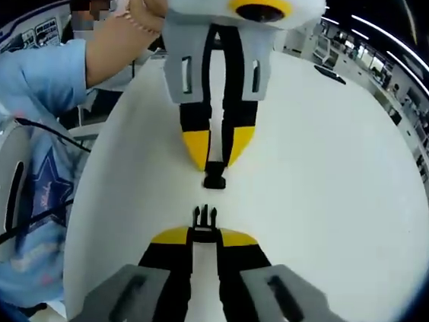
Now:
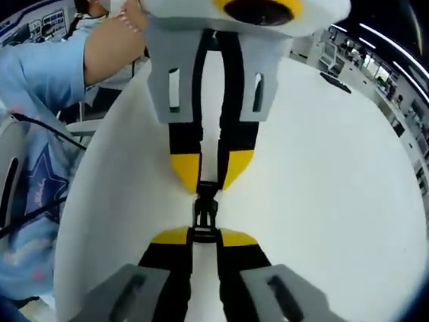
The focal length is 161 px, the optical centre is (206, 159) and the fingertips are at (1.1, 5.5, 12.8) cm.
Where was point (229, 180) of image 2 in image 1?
[234, 155]
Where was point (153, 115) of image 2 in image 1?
[166, 97]
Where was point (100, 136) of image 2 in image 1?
[109, 128]
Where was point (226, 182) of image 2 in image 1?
[231, 157]
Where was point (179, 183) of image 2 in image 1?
[190, 161]
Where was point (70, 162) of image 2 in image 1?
[74, 165]
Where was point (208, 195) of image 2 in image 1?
[215, 172]
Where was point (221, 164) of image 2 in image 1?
[226, 143]
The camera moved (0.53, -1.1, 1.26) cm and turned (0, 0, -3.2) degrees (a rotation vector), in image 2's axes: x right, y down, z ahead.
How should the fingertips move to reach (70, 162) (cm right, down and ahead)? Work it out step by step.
Match in image 1: (74, 165)
Lens distortion: too large to triangulate
Depth by eye ≈ 20.6 cm
Right of the camera ≈ -23.9 cm
Down from the camera ≈ 0.6 cm
Offset = (right, down, depth) - fingertips = (-23.9, 0.6, 20.6) - (1.1, 5.5, 12.8) = (-25.0, -4.9, 7.8) cm
Between the fingers? no
